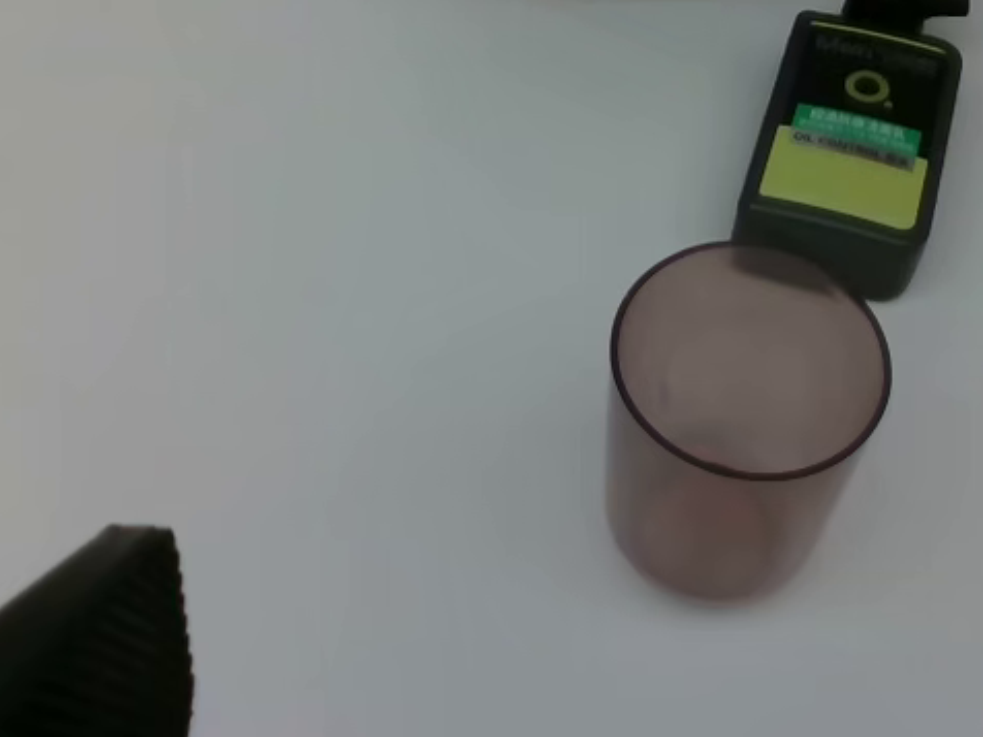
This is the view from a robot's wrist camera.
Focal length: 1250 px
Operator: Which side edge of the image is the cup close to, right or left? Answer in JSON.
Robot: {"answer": "right"}
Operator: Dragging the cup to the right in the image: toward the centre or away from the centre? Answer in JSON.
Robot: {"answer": "away from the centre"}
